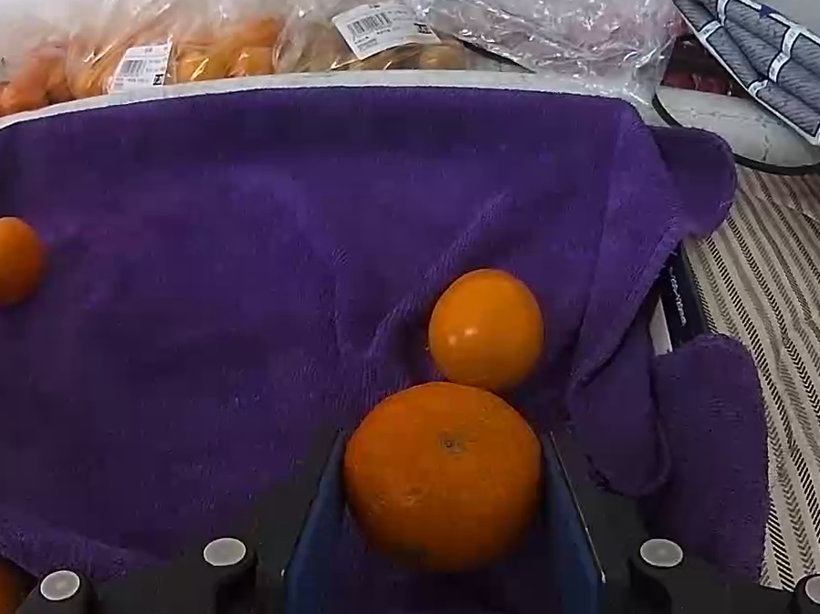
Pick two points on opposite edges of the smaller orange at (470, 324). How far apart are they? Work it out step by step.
Physical span ≈ 3.2 cm
Endpoints: (430, 314), (543, 343)
Span in pixels = sqrt((543 - 430)^2 + (343 - 314)^2) = 117 px
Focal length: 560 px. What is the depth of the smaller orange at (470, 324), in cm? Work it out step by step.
Distance = focal length * physical span / span in pixels = 560 * 3.2 / 117 = 15.3 cm
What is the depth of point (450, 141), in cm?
23.1
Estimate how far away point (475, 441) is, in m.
0.104
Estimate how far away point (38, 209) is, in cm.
23.1
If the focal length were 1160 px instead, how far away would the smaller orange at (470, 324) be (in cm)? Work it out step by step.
Distance = focal length * physical span / span in pixels = 1160 * 3.2 / 117 = 31.7 cm
